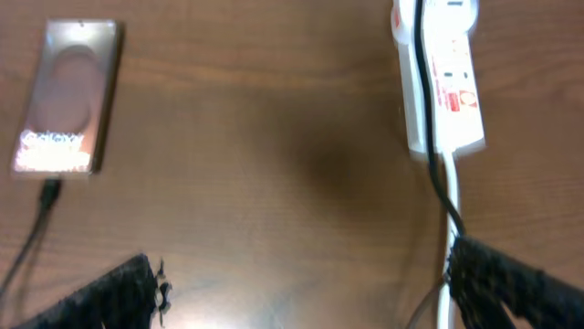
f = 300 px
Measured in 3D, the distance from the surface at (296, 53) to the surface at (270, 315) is twenty-five centimetres.
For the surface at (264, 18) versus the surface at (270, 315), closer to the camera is the surface at (270, 315).
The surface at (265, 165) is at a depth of twenty-eight centimetres.
